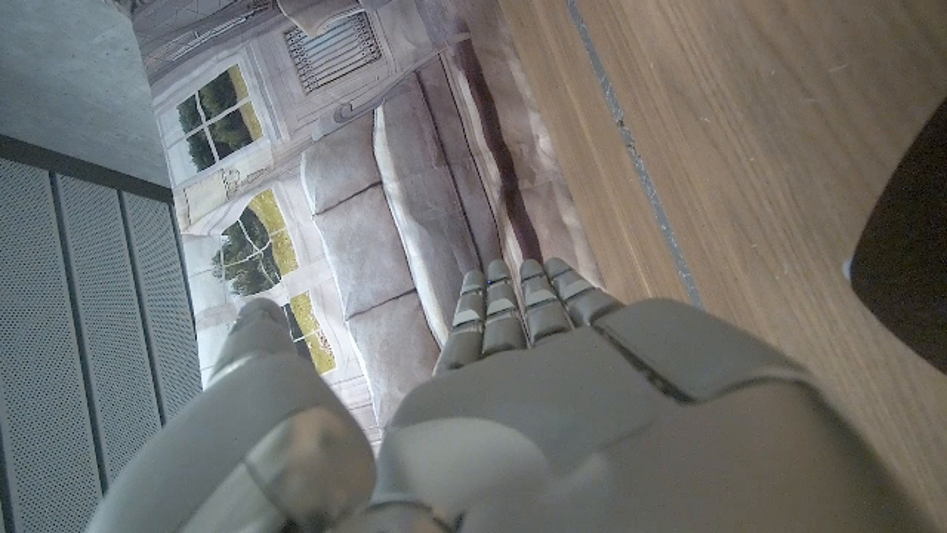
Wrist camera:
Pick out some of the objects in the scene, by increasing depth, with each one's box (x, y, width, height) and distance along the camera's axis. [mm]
1. gray perforated panel: [56, 176, 104, 305]; 1157 mm
2. gray perforated panel: [121, 192, 80, 228]; 1338 mm

